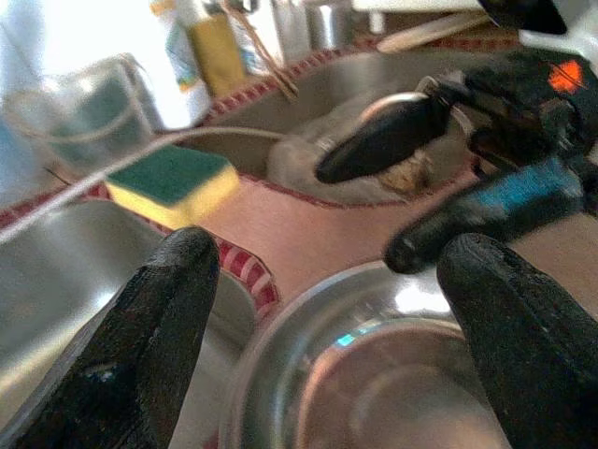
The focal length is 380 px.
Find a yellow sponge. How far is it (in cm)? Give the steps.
Position in the image: (175, 186)
Opposite edges: (132, 210), (226, 160)
Size in pixels = sqrt((226 - 132)^2 + (210 - 160)^2) = 106 px
True size ≈ 8.8 cm
Depth = focal length * true size / size in pixels = 380 * 8.8 / 106 = 31.5 cm
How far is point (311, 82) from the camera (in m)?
0.588
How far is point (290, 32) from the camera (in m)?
0.561
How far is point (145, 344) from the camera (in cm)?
6.0
